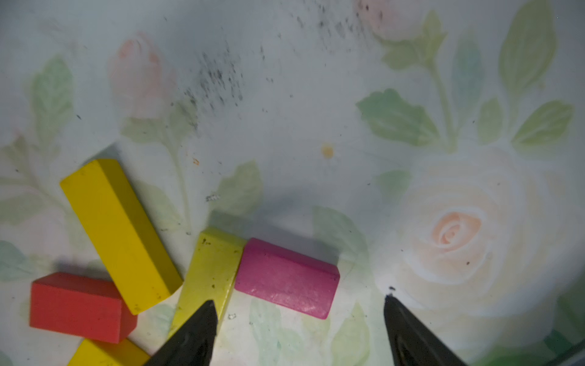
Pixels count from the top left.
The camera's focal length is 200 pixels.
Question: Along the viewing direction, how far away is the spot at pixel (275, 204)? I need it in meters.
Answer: 0.135 meters.

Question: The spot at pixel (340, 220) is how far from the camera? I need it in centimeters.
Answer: 13.4 centimeters.

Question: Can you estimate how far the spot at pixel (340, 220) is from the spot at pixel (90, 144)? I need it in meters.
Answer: 0.173 meters.

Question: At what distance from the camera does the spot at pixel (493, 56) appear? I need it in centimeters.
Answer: 12.2 centimeters.

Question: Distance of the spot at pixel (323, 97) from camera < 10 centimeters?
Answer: No.

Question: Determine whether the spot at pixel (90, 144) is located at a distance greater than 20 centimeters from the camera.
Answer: No.

